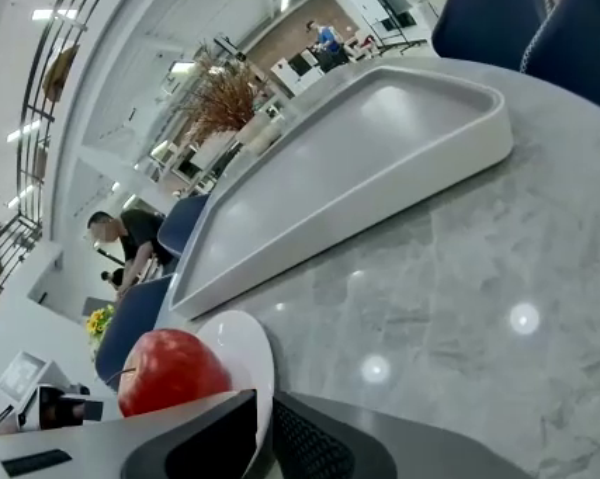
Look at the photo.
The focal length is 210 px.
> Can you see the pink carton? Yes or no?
no
